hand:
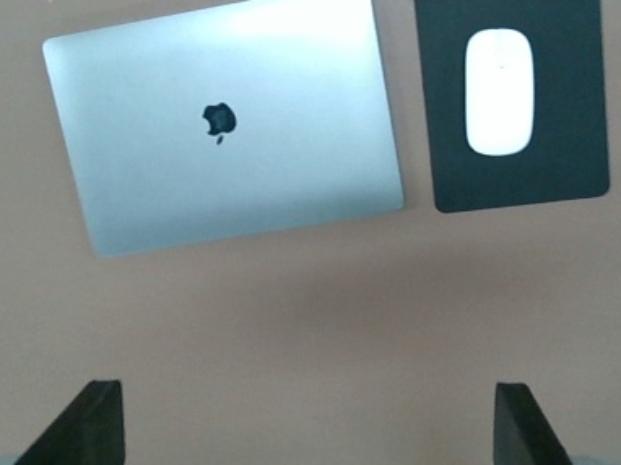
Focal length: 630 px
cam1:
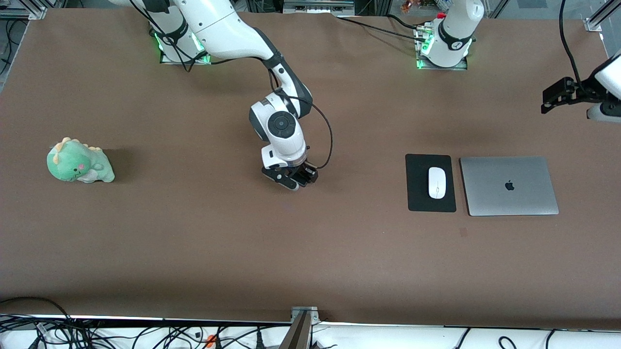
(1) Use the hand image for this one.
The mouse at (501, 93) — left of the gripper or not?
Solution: No
